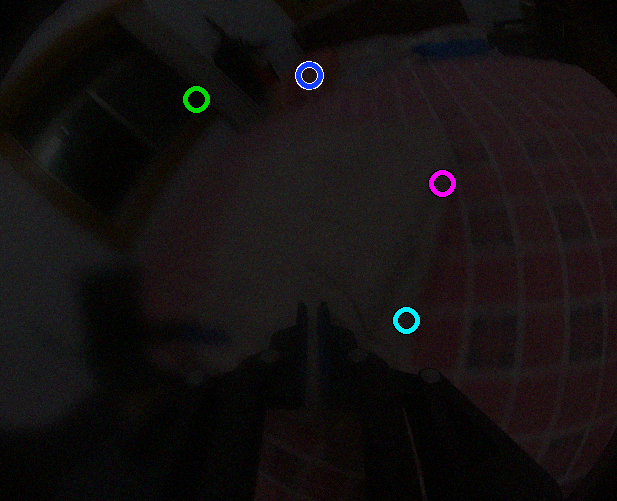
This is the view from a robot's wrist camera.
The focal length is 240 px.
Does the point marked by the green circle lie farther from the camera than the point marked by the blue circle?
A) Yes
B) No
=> A
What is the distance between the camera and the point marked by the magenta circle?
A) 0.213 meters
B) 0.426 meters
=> A
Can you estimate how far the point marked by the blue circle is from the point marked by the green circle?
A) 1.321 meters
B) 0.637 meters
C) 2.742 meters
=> A
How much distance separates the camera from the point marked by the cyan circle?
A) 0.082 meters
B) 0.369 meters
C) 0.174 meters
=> C
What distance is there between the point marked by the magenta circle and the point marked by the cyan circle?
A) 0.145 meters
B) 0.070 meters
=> A
